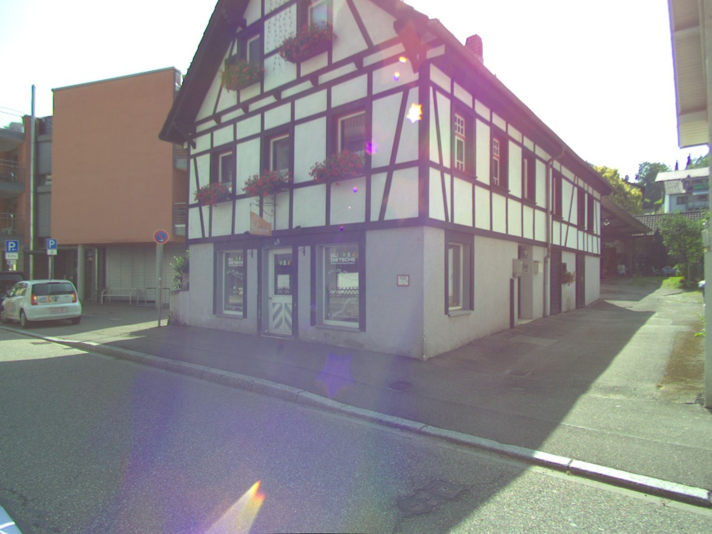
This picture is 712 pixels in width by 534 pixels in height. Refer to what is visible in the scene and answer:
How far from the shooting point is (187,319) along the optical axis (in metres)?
12.4

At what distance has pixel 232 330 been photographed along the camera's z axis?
11050 millimetres

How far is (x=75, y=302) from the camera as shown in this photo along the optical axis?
13.8m

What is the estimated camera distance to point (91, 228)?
2024 centimetres

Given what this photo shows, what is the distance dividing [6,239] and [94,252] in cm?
549

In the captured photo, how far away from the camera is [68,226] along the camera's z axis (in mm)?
20633

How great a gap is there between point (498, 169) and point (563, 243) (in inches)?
222

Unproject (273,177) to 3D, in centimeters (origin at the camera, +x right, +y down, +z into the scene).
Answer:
(-177, -187, 941)

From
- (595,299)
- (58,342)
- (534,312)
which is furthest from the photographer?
(595,299)

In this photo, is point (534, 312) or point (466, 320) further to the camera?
point (534, 312)

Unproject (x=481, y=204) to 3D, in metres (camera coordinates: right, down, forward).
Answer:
(2.66, -1.29, 9.71)

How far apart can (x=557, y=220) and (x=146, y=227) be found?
649 inches

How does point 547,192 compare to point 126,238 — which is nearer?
point 547,192

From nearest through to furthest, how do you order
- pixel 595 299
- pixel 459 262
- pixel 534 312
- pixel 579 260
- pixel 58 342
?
pixel 459 262 < pixel 58 342 < pixel 534 312 < pixel 579 260 < pixel 595 299

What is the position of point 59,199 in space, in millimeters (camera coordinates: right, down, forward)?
(-14655, -3229, 20844)

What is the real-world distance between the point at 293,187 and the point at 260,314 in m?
2.98

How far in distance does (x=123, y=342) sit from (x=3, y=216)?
24.0 metres

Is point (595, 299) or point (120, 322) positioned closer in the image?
point (120, 322)

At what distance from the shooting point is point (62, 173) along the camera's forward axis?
2081cm

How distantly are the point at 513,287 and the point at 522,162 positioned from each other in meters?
3.19

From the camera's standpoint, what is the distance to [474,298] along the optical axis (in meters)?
9.49

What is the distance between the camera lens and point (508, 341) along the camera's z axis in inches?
379

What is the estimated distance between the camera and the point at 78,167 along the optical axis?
20530 millimetres
